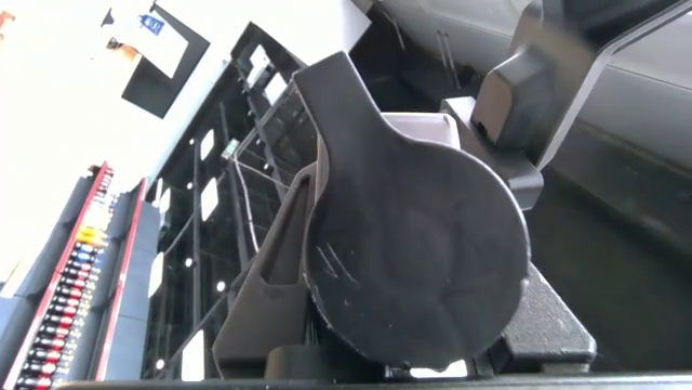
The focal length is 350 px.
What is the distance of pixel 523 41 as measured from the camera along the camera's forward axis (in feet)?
0.666

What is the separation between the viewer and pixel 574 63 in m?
0.173

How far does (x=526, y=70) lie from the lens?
0.618ft

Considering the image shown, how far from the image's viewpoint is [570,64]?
175mm

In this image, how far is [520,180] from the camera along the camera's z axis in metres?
0.185

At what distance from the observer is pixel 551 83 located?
7.26 inches

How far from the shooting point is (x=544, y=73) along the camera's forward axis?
185mm

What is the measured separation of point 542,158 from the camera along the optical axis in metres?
0.198

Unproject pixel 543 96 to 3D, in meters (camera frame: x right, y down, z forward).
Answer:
(0.106, -0.051, 0.188)

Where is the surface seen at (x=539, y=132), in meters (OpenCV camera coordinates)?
(0.109, -0.033, 0.197)

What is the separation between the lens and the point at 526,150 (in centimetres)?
20.5
